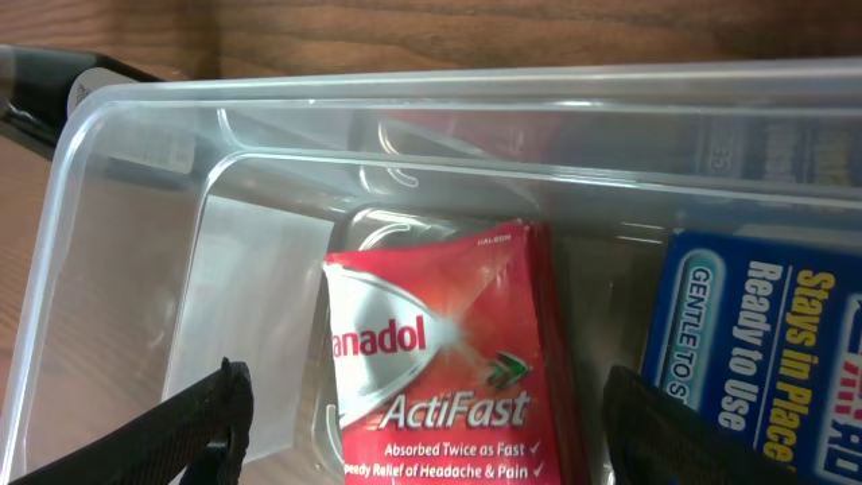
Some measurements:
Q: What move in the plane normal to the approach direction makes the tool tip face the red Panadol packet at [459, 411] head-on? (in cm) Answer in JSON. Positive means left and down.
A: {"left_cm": -0.9, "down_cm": 1.7}
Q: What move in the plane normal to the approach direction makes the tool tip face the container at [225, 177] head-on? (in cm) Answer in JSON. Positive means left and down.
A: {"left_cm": 6.1, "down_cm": -3.4}
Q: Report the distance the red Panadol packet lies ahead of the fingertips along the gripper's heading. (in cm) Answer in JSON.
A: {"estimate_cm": 1.3}
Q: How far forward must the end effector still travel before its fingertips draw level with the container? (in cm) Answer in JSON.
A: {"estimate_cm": 5.6}
